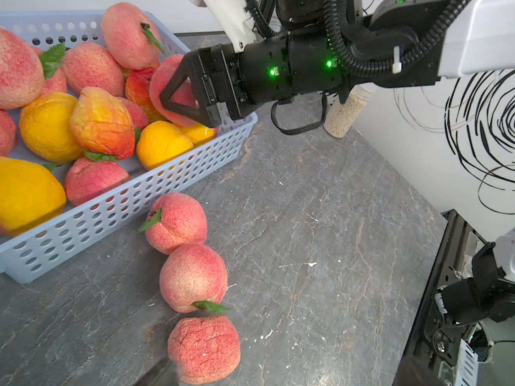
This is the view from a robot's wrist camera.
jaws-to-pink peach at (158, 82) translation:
Left 15.1 cm, up 8.7 cm, forward 28.2 cm.
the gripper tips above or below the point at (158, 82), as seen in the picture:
Below.
